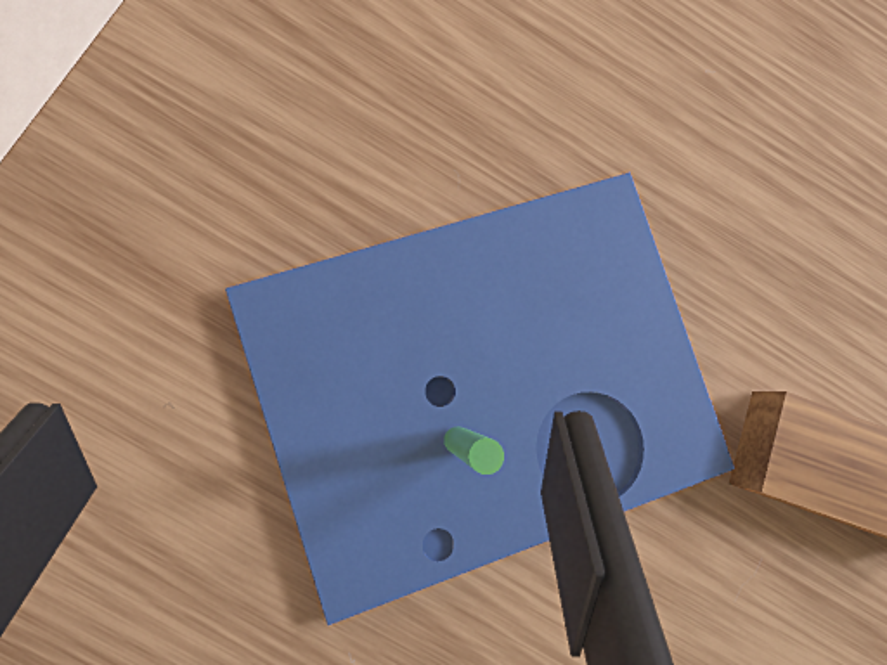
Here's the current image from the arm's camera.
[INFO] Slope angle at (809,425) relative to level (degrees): 0
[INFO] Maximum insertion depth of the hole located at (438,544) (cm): 0.3
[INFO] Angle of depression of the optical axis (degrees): 81
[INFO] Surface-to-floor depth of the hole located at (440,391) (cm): 0.7
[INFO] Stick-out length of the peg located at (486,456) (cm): 5.4
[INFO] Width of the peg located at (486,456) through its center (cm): 1.0
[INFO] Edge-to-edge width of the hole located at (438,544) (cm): 1.1
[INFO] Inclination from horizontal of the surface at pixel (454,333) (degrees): 0
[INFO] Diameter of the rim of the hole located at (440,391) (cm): 1.1
